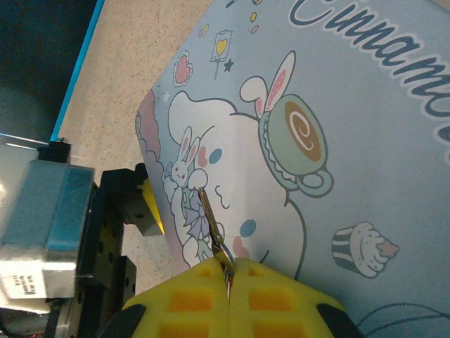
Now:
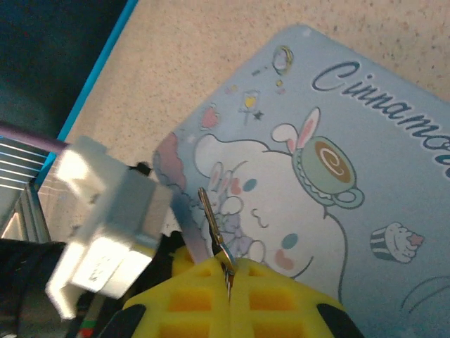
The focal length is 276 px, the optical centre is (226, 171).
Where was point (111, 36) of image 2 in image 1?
[93, 15]
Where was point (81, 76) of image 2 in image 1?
[70, 63]
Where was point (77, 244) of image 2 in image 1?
moved
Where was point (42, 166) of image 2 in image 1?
hidden
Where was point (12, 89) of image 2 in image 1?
[0, 85]
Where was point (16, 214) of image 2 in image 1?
hidden
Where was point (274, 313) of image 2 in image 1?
on the gripper
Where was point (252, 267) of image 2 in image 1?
on the gripper
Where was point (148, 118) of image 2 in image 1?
[132, 101]
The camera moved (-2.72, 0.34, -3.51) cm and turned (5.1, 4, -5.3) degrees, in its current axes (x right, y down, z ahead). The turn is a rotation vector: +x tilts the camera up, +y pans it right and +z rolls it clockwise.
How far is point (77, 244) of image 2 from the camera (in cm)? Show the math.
In image 1: it moved, so can't triangulate
Depth by eye ≈ 10.2 cm
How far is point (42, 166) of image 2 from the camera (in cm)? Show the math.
In image 1: hidden, so can't triangulate
Depth by eye ≈ 62.6 cm
